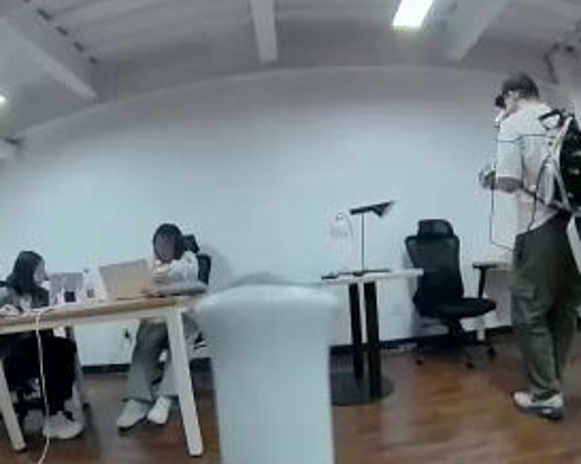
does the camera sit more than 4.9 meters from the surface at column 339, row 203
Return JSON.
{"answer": false}
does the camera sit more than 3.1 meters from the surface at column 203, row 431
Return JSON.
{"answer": false}
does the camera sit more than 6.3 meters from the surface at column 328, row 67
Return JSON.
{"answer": false}
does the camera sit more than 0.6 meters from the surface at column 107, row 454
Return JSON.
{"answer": true}
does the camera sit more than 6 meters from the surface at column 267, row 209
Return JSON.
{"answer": false}
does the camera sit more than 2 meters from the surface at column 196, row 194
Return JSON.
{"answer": true}
